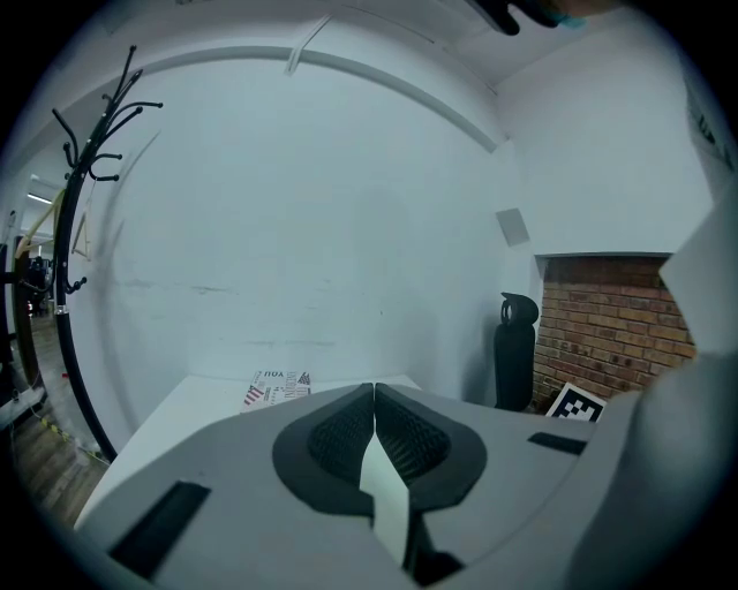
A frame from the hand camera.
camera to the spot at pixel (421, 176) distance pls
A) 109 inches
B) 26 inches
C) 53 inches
B)
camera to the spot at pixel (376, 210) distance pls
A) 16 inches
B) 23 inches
B)
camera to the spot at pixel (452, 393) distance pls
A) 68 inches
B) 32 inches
B)
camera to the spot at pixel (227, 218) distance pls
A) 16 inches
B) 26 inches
A)
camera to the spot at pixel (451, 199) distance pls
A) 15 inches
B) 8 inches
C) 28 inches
C)
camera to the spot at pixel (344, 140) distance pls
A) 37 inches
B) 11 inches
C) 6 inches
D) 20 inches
D)
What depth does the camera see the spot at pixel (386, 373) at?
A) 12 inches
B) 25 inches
B)
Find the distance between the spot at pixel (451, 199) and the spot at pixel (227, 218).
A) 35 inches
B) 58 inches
A)
